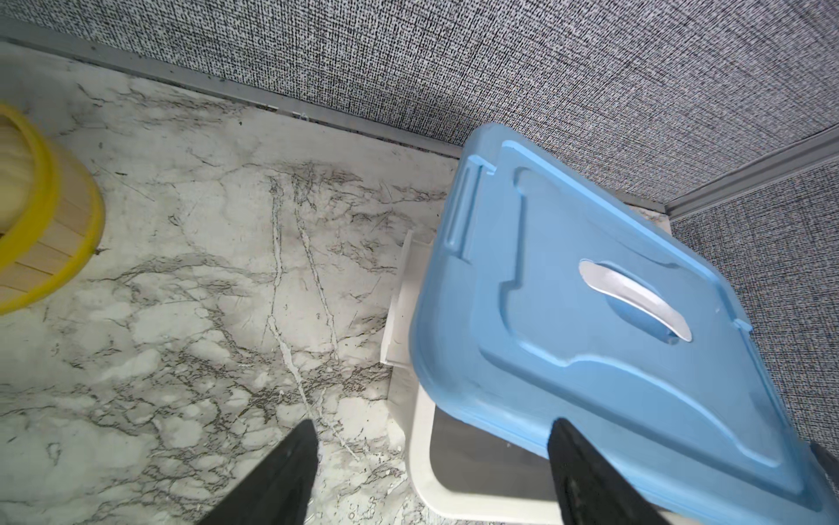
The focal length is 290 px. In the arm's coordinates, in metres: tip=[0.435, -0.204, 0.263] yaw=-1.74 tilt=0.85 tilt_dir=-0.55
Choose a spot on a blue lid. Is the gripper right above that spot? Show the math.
Blue lid: pixel (575, 318)
Spot straight below the gripper: (338, 390)
Gap right in the picture ~ 0.111 m
Gap up in the picture ~ 0.047 m
Picture right, in the arm's axes = (cos(yaw), sin(yaw)) = (cos(-1.74), sin(-1.74)) = (-0.168, -0.986)
Picture up, in the arm's axes = (-sin(yaw), cos(yaw)) = (0.986, -0.168)
Move = gap right * picture right + gap up * picture up = 0.111 * (-0.168, -0.986) + 0.047 * (0.986, -0.168) = (0.028, -0.117) m
Goal = tip + move = (0.435, -0.204) + (0.028, -0.117) = (0.463, -0.321) m
Distance to move = sqrt(0.028**2 + (-0.117)**2) = 0.120 m
Lined up (within 0.02 m)? 0.120 >= 0.02, so no
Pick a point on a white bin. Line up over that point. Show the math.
White bin: pixel (470, 487)
Spot straight below the gripper: (338, 390)
Gap right in the picture ~ 0.061 m
Gap up in the picture ~ -0.043 m
Picture right, in the arm's axes = (cos(yaw), sin(yaw)) = (cos(-1.74), sin(-1.74)) = (-0.168, -0.986)
Picture up, in the arm's axes = (-sin(yaw), cos(yaw)) = (0.986, -0.168)
Move = gap right * picture right + gap up * picture up = 0.061 * (-0.168, -0.986) + (-0.043) * (0.986, -0.168) = (-0.053, -0.053) m
Goal = tip + move = (0.435, -0.204) + (-0.053, -0.053) = (0.382, -0.257) m
Distance to move = sqrt((-0.053)**2 + (-0.053)**2) = 0.075 m
Lined up already (within 0.02 m)? 0.075 >= 0.02, so no
